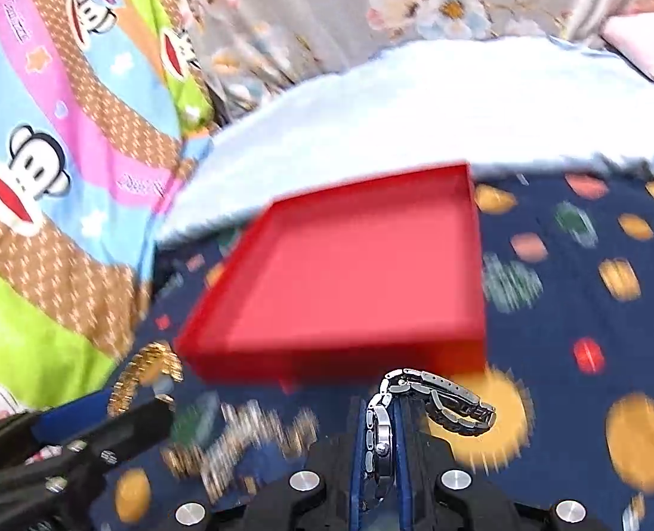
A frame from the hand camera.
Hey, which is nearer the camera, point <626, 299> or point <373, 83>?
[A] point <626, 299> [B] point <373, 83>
A
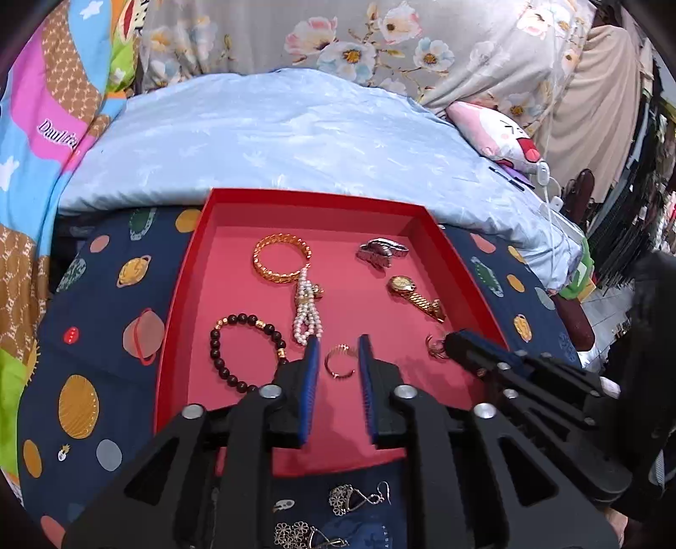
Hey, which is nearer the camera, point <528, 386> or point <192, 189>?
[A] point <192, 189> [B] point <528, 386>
B
